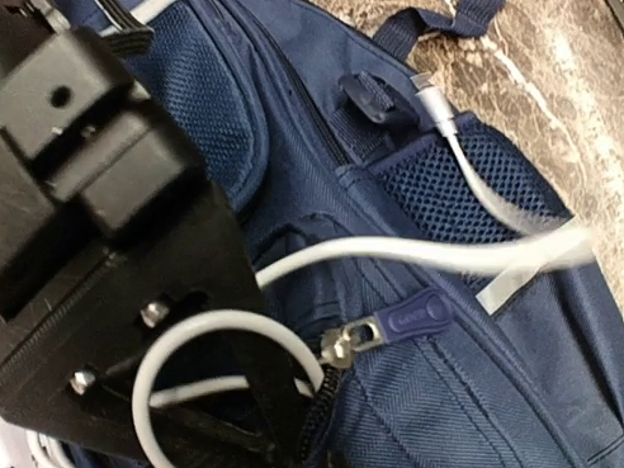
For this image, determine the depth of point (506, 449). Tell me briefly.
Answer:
From the lens, point (506, 449) is about 4.2 in away.
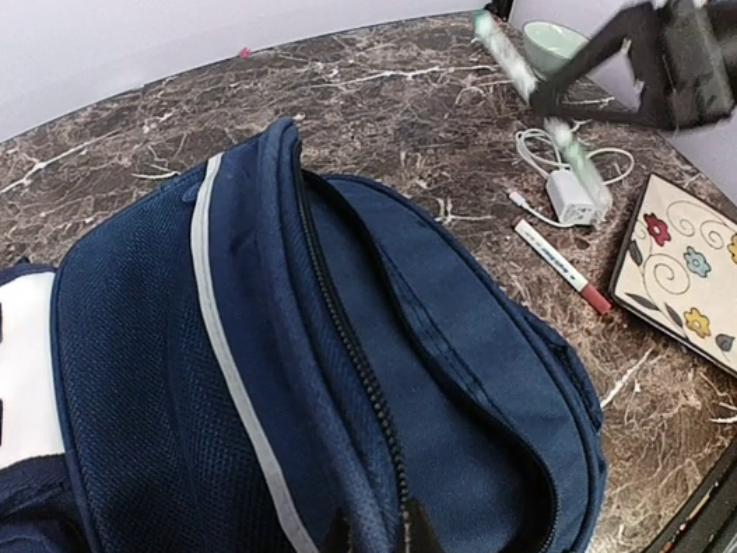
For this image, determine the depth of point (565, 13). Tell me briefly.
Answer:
From the lens, point (565, 13) is about 27.8 in away.
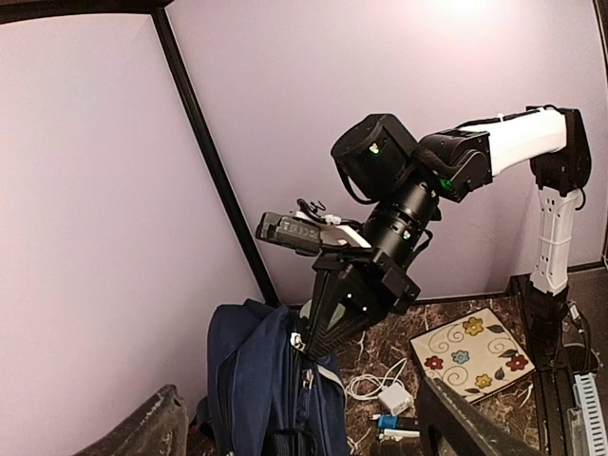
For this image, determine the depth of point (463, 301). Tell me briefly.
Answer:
From the lens, point (463, 301) is about 28.6 in away.
